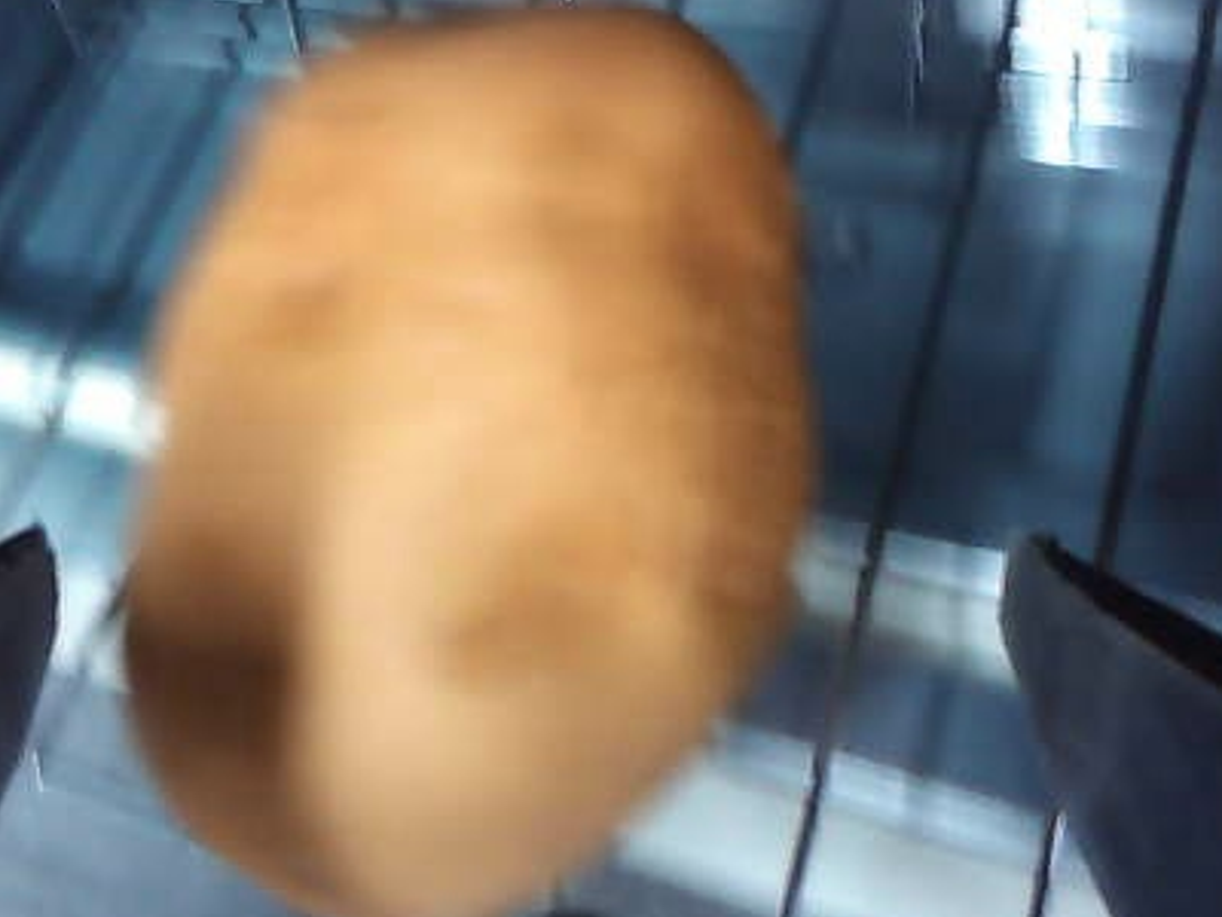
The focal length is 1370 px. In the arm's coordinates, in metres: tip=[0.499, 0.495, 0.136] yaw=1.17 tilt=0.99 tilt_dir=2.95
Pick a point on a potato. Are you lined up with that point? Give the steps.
Potato: pixel (471, 456)
Where the gripper would land if lowered vertically: (554, 563)
Gap right in the picture ~ 0.004 m
Gap up in the picture ~ -0.007 m (measured parallel to the ground, though from here the point appears above the landing spot)
Picture right, in the arm's axes = (cos(yaw), sin(yaw)) = (cos(1.17), sin(1.17)) = (0.390, 0.921)
Picture up, in the arm's axes = (-sin(yaw), cos(yaw)) = (-0.921, 0.390)
Move = gap right * picture right + gap up * picture up = 0.004 * (0.390, 0.921) + (-0.007) * (-0.921, 0.390) = (0.008, 0.001) m
Goal = tip + move = (0.499, 0.495) + (0.008, 0.001) = (0.507, 0.496) m
Distance to move = sqrt(0.008**2 + 0.001**2) = 0.008 m
Lined up (within 0.02 m)? 0.008 < 0.02, so yes
